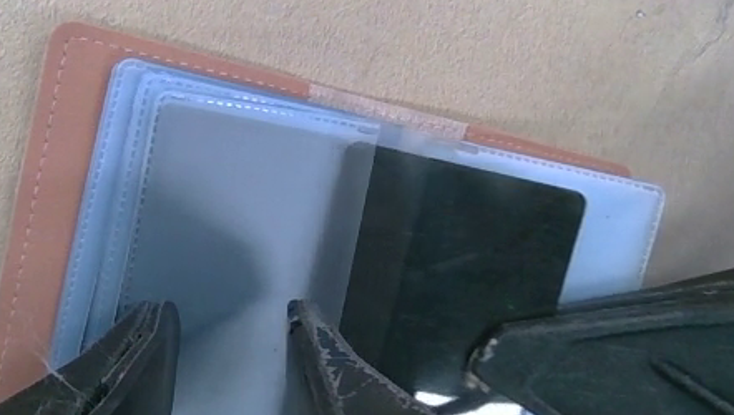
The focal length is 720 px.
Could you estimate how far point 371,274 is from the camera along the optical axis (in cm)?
16.8

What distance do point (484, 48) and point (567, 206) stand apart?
0.148 ft

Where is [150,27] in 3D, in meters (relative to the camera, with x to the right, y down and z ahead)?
(-0.046, -0.038, 0.146)

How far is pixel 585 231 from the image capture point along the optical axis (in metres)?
0.184

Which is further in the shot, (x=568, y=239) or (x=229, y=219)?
(x=568, y=239)

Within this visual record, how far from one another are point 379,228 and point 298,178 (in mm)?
23

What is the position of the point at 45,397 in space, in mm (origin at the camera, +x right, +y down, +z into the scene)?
(-41, 24, 86)

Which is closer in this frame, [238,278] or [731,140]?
[238,278]

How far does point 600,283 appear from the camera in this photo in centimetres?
18.6

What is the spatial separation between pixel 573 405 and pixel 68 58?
0.130 metres

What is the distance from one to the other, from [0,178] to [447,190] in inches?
3.91

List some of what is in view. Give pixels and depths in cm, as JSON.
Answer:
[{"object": "pale blue sleeves", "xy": [231, 190], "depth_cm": 15.2}, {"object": "card holder", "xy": [22, 221], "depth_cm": 14.0}, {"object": "black card", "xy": [482, 248], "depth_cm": 17.5}]

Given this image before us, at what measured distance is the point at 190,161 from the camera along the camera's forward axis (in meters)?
0.147

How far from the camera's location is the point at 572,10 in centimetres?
20.0

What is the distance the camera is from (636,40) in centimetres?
21.3

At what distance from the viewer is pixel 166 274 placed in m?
0.150

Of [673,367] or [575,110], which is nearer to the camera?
[673,367]

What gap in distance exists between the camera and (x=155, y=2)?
0.477 ft
